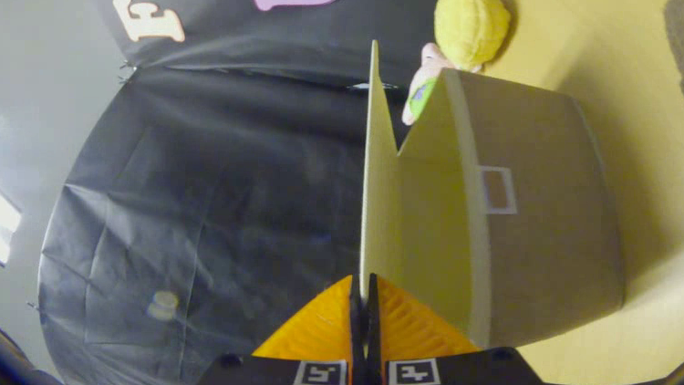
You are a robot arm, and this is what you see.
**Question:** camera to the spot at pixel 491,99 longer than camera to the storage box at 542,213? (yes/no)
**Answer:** yes

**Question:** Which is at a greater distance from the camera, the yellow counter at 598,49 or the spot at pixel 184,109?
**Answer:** That's the spot at pixel 184,109.

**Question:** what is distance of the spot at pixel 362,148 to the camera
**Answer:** I'd say 89.9 centimetres.

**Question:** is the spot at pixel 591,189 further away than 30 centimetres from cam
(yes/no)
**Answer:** no

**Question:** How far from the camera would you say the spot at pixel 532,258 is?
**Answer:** 16.6 centimetres.

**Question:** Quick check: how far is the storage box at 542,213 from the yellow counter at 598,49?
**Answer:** 22.7 centimetres or so.

